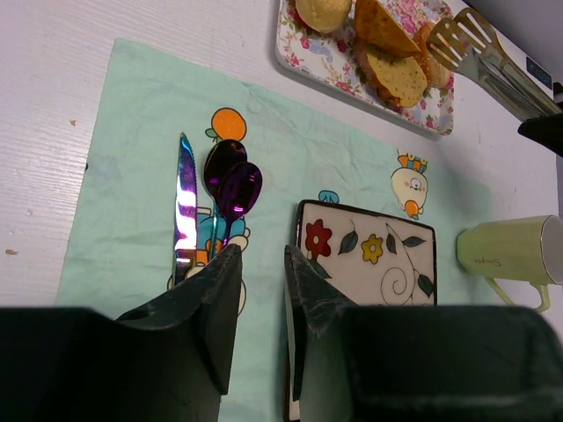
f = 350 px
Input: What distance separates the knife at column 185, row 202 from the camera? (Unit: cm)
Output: 29.9 cm.
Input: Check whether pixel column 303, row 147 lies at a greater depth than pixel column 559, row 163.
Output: No.
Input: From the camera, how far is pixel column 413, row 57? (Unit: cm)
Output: 44.1 cm.
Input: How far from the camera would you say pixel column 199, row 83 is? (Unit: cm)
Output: 31.8 cm.
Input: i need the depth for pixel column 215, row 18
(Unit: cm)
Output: 33.3 cm.
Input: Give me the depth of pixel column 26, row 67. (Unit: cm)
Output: 25.2 cm.
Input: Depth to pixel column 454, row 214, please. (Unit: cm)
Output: 49.6 cm.
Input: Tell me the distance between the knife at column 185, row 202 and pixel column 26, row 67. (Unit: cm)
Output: 15.2 cm.
